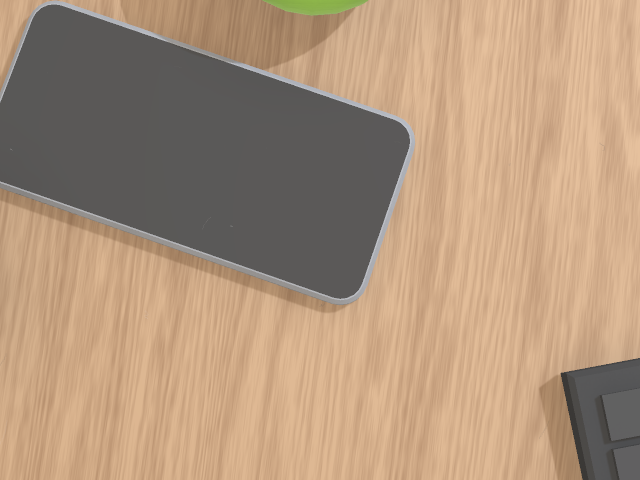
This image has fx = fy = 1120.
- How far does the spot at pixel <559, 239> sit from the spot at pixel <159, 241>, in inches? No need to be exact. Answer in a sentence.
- In the real scene, the spot at pixel <159, 241> and the spot at pixel <559, 239> are separated by 6 in, point to point.
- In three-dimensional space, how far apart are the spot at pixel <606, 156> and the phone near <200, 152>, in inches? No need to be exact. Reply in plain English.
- Straight-line distance, the spot at pixel <606, 156> to the phone near <200, 152>: 6 in.
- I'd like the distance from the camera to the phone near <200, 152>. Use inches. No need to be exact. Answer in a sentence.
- Looking through the camera, the phone near <200, 152> is about 16 in away.
